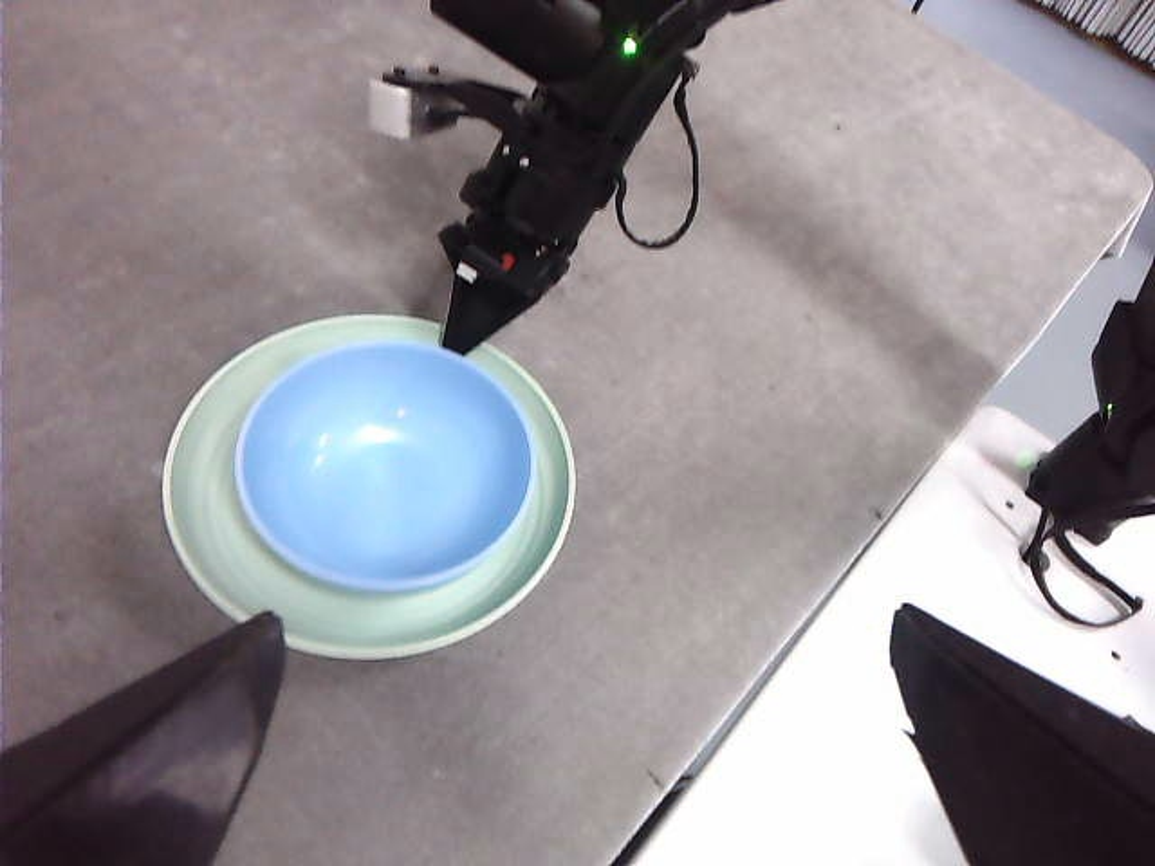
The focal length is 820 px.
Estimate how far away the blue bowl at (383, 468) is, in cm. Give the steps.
Physical size ≈ 14.0 cm
Edge pixels: (235, 466), (531, 466)
Apparent size = 531 − 235 = 296 px
Depth = focal length × physical size ÷ apparent size = 820 × 14.0 ÷ 296 = 38.8 cm
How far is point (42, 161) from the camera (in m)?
0.511
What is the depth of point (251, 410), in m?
0.393
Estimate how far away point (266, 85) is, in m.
0.600
